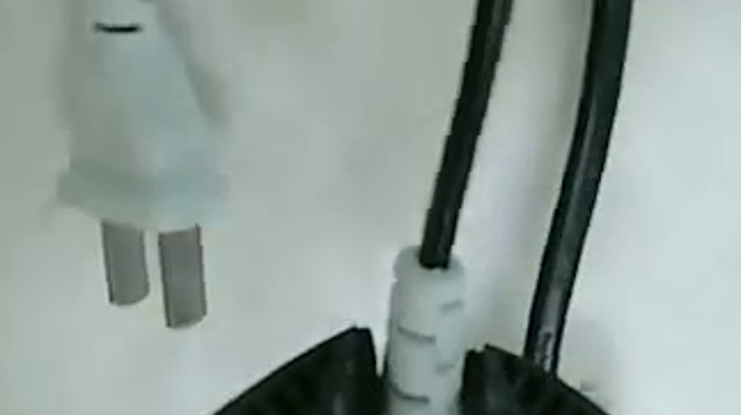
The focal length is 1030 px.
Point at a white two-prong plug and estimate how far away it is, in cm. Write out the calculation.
Pixel: (143, 175)
Edge pixels: (68, 114), (208, 120)
Span in pixels = √((208 - 68)² + (120 - 114)²) = 140 px
True span ≈ 1.9 cm
Depth = focal length · true span / span in pixels = 1030 · 1.9 / 140 = 14.0 cm
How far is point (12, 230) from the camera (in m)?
0.156
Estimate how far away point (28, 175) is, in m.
0.150
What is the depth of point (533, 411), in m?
0.117
